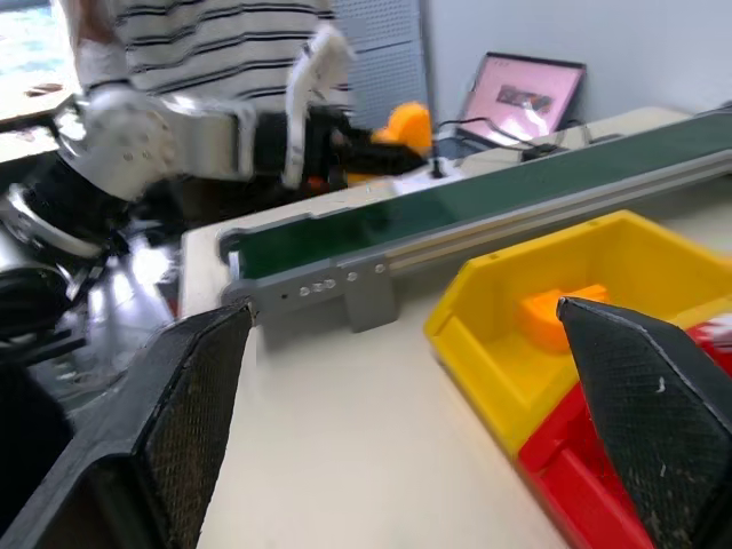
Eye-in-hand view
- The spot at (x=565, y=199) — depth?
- Close to 389 mm.
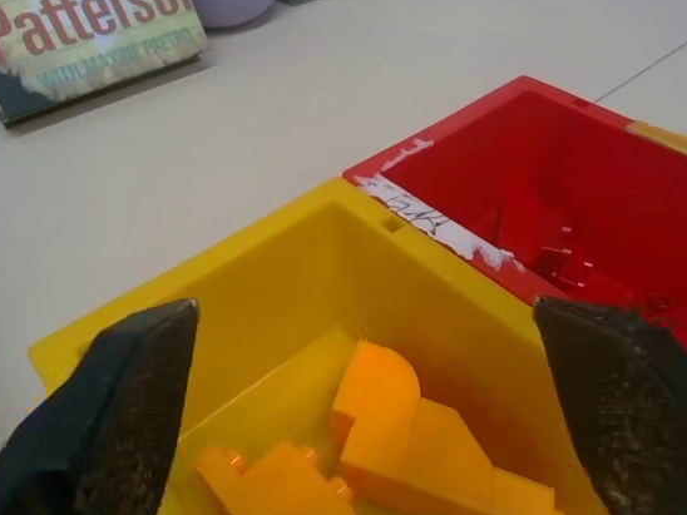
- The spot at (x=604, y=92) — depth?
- Close to 386 mm.
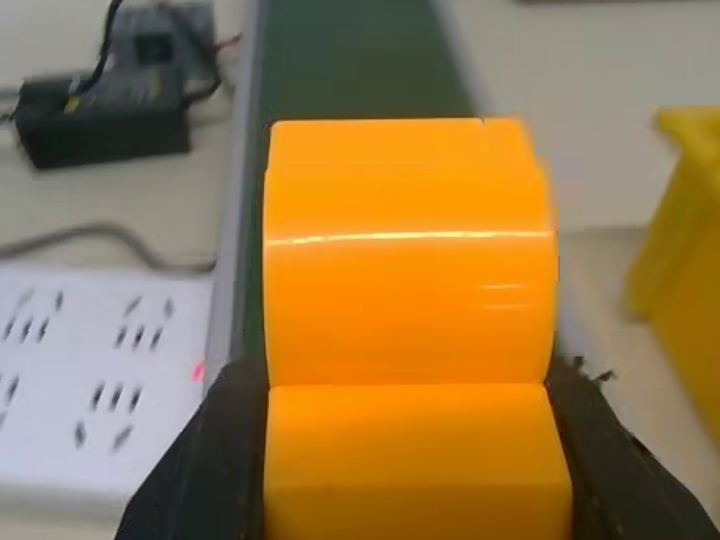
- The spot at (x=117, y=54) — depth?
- Close to 372 mm.
